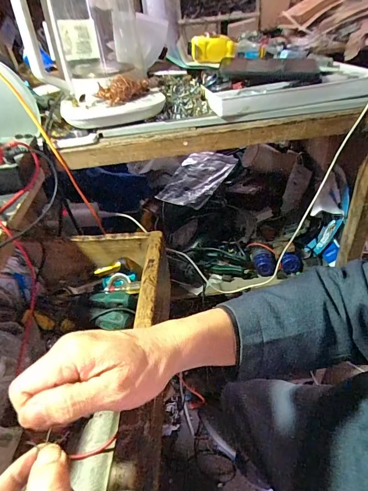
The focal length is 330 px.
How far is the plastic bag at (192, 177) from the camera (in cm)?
89.2
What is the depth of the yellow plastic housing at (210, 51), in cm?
59.0
